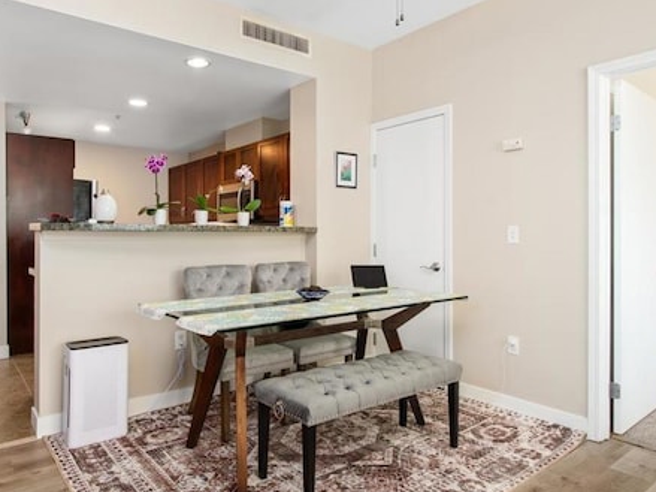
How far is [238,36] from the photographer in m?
3.27

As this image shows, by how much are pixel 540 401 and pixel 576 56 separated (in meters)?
2.10

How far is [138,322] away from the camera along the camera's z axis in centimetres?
306

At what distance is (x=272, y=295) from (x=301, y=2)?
1.99 m

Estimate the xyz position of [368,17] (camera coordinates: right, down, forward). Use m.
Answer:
(0.28, -1.67, 3.54)

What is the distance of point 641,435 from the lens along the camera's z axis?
116 inches

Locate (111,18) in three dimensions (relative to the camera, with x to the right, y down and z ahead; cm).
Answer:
(-127, -133, 268)

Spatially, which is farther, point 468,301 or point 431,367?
point 468,301

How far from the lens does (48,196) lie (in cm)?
459

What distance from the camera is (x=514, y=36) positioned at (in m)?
3.25

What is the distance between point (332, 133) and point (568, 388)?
7.88 ft

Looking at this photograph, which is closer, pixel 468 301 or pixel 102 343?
pixel 102 343

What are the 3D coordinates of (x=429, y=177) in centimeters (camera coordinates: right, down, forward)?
(75, -52, 374)

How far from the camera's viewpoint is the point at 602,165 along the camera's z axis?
2.91 metres

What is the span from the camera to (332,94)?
389 centimetres

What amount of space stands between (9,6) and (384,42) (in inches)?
107

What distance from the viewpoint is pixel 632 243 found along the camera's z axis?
3074mm

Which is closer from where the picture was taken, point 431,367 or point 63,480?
point 63,480

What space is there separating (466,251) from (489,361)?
0.76 meters

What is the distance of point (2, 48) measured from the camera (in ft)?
9.74

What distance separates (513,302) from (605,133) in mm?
1136

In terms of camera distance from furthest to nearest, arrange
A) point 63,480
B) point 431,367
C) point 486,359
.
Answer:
point 486,359 → point 431,367 → point 63,480

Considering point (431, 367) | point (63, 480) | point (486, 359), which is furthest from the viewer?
point (486, 359)
